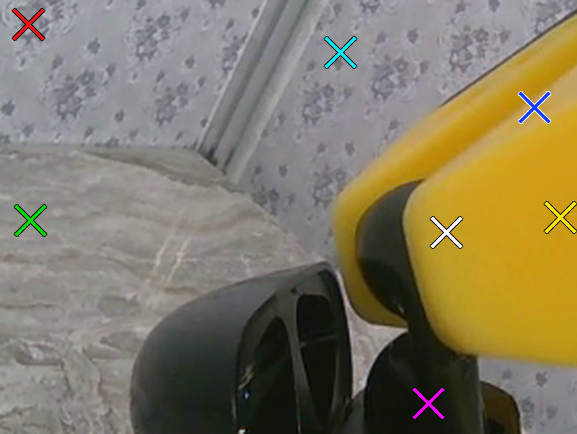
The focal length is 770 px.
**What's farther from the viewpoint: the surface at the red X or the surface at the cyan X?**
surface at the cyan X

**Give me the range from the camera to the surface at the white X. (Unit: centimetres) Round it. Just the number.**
7

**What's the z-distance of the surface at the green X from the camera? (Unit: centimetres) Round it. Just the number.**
56

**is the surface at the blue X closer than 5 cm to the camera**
nope

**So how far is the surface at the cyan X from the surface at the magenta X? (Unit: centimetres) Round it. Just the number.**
75

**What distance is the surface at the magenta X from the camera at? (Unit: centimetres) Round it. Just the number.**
7

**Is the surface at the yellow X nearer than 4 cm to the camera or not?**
nope

